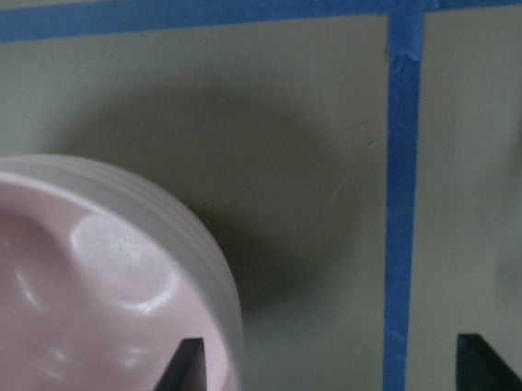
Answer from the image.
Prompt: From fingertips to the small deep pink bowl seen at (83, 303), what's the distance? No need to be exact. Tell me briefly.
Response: About 4 in.

